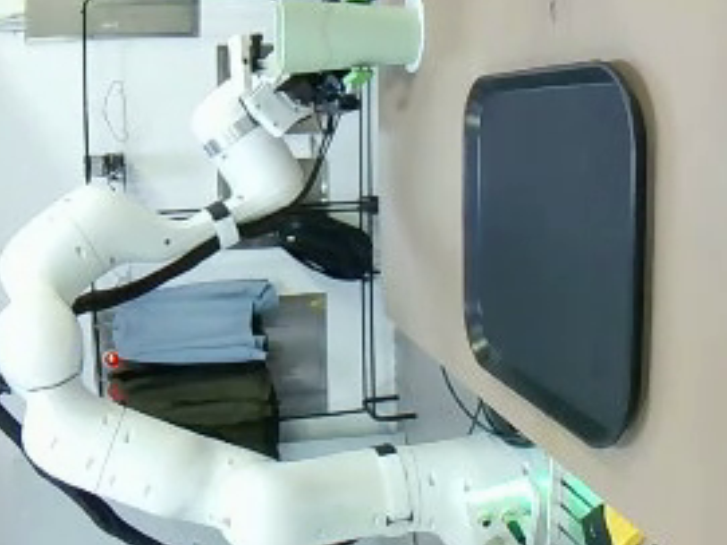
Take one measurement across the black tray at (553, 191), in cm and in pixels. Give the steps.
Real size ≈ 26.6 cm
Edge pixels: (555, 68), (555, 417)
Size in the image = 417 − 68 = 349 px
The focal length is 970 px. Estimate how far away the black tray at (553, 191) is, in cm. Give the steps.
Depth = focal length × real size ÷ size in the image = 970 × 26.6 ÷ 349 = 73.9 cm
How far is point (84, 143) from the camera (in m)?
4.11
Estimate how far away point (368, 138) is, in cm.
453.5
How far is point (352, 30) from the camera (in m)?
1.05
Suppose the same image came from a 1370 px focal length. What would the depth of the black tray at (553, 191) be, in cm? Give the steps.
Depth = focal length × real size ÷ size in the image = 1370 × 26.6 ÷ 349 = 104.4 cm
